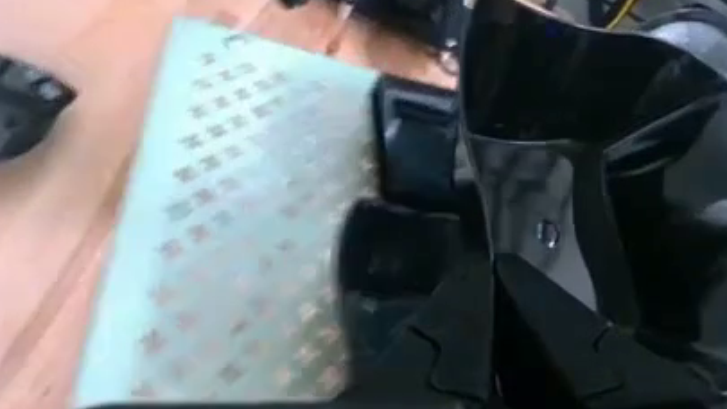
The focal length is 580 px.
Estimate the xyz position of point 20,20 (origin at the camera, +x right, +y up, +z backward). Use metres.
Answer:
(-0.232, 0.126, -0.423)

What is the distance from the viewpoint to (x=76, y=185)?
1.220 feet

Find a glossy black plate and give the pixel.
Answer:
(629, 156)

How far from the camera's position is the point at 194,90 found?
246 mm

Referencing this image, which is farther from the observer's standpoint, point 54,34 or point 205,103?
point 54,34

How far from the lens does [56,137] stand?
38.5 cm

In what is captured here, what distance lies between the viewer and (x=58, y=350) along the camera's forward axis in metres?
0.320

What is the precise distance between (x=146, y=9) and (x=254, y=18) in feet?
0.278

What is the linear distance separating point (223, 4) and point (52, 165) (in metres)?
0.207

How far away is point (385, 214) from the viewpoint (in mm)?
199

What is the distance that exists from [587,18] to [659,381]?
293.9 centimetres

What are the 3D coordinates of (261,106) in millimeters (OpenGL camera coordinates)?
(-43, 42, -254)

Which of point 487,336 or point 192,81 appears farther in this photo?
point 192,81

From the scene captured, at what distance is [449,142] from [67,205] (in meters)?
0.237

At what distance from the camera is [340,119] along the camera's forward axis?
267 mm

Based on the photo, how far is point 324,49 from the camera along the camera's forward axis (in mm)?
520

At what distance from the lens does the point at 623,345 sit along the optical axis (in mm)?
67

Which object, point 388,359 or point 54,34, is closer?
point 388,359
